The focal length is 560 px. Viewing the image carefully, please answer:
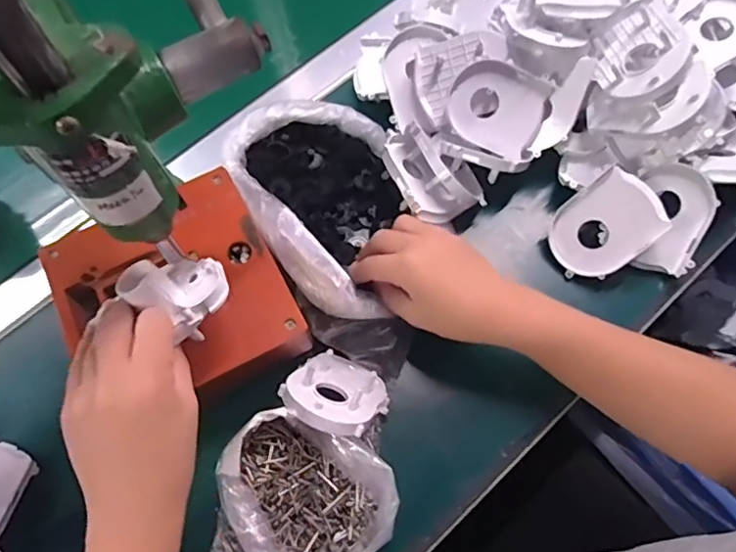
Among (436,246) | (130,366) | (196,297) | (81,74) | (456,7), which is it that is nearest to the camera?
(81,74)

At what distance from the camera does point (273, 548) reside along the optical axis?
13.29 inches

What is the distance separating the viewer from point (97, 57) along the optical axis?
8.56 inches

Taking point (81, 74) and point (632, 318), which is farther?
point (632, 318)

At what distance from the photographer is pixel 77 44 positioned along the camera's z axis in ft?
0.711

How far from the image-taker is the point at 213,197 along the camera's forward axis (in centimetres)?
42.0

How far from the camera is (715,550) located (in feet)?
0.971

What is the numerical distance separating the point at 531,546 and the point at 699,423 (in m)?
0.285

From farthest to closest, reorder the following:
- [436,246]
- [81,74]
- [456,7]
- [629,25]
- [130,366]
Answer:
[456,7] → [629,25] → [436,246] → [130,366] → [81,74]

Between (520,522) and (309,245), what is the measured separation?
1.280 ft

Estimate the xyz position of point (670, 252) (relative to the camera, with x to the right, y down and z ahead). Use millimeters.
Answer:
(238, -18, 448)

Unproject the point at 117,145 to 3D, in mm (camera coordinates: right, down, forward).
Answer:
(-105, -54, 231)

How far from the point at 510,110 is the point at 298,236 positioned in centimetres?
20.4

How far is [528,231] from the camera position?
1.583 ft

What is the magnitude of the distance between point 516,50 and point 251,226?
0.249m

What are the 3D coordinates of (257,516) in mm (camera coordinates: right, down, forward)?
(-71, 153, 348)

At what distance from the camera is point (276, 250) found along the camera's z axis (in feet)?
1.379

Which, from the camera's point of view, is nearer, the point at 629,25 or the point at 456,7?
the point at 629,25

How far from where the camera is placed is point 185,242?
0.404 metres

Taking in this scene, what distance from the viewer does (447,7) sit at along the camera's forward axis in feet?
1.622

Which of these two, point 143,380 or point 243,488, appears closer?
point 143,380

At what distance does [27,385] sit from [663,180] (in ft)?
1.745

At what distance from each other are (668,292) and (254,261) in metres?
0.333
